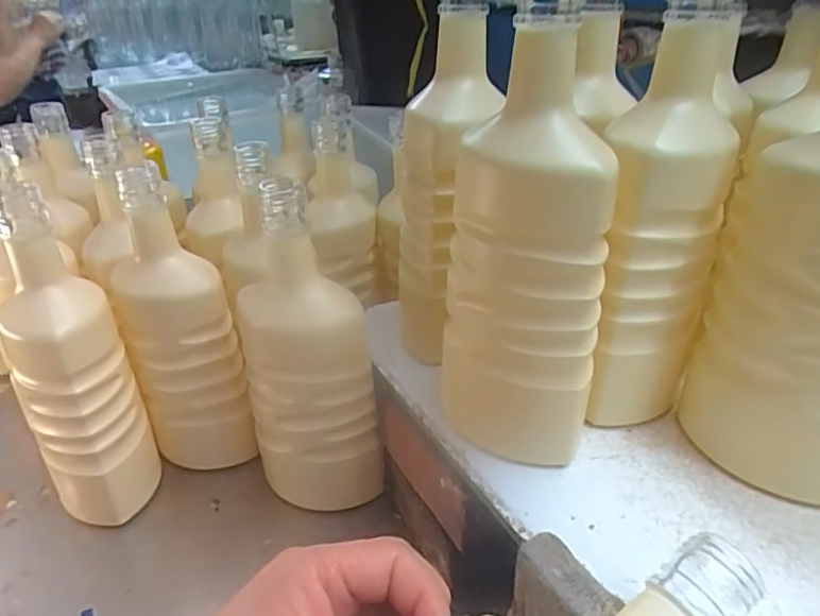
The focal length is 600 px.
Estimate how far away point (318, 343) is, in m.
0.401
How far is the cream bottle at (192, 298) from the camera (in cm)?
48.3
